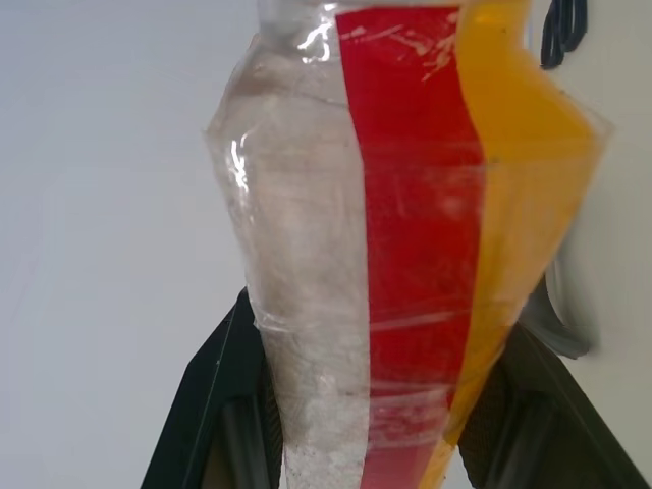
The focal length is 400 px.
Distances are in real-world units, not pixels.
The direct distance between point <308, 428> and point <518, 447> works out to 4 cm.
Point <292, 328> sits 6 cm from the camera.
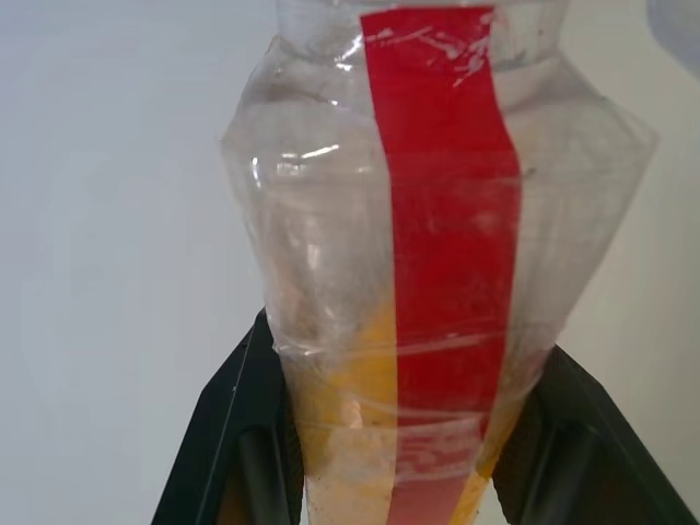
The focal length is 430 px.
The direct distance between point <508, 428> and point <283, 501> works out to 4 cm.
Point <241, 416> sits 6 cm from the camera.
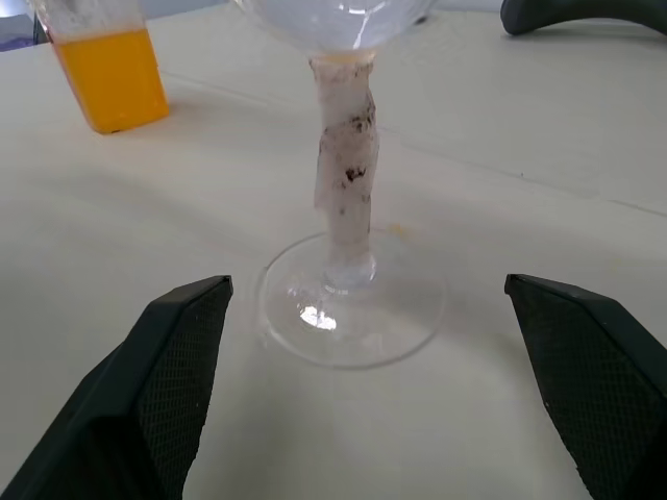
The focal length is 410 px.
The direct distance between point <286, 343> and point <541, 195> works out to 13 cm.
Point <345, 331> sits 13 cm from the camera.
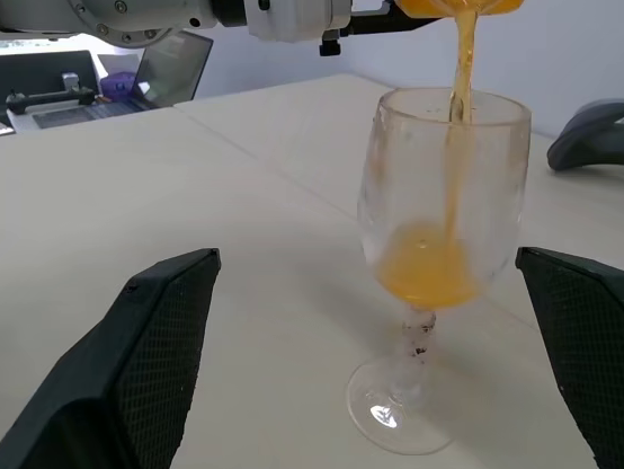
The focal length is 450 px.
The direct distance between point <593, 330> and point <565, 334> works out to 1 cm.
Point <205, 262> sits 10 cm from the camera.
